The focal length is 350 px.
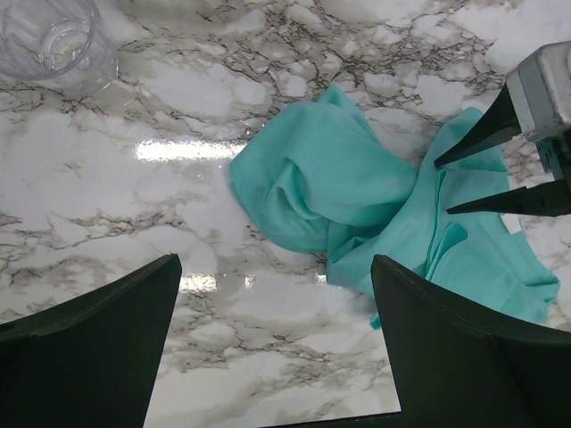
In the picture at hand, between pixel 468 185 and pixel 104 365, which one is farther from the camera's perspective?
pixel 468 185

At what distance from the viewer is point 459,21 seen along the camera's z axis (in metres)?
0.36

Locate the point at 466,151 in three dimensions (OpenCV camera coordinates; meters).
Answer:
(0.149, -0.056, 0.290)

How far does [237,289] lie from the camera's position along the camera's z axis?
13.96 inches

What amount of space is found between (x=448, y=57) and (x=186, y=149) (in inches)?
11.37

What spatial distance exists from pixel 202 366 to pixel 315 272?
0.496 feet

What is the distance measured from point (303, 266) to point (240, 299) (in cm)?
7.3

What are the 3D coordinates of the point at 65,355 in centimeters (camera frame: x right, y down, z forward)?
(-4.8, 2.9, 7.4)

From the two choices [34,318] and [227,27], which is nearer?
[34,318]

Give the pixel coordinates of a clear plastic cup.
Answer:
[58,41]

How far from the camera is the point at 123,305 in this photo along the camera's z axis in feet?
0.33

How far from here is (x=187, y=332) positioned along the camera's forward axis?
1.151 feet

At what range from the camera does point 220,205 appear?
13.48 inches

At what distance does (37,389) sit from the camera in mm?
66

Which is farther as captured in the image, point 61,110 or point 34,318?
point 61,110

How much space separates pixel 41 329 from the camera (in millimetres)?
72

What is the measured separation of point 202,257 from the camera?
1.131 feet

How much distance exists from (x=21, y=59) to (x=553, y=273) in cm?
58.7
